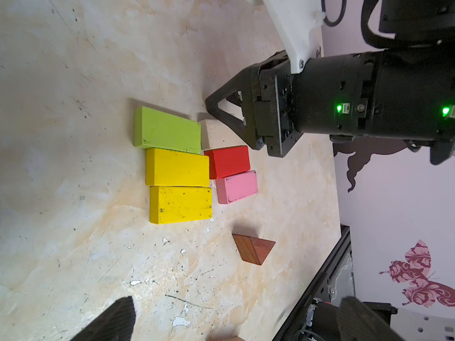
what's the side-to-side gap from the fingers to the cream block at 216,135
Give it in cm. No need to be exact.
2 to the left
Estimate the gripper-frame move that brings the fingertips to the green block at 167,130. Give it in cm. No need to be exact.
6 to the left, then 4 up, then 13 forward
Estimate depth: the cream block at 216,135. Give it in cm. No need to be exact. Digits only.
24
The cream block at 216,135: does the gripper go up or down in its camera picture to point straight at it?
up
